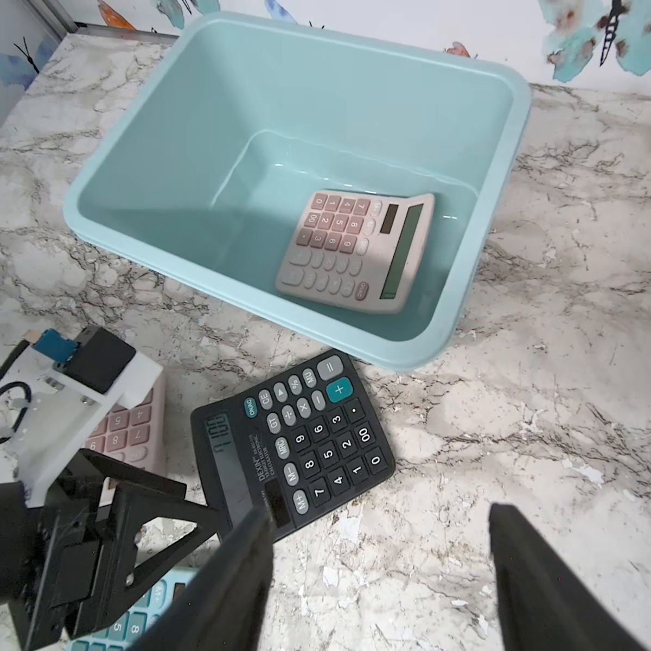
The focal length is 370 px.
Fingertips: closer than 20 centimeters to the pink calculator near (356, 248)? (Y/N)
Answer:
N.
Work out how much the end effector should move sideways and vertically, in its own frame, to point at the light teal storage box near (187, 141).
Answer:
6.6 inches to the left, 3.1 inches up.
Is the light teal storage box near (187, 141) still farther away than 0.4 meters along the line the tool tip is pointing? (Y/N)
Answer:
N.
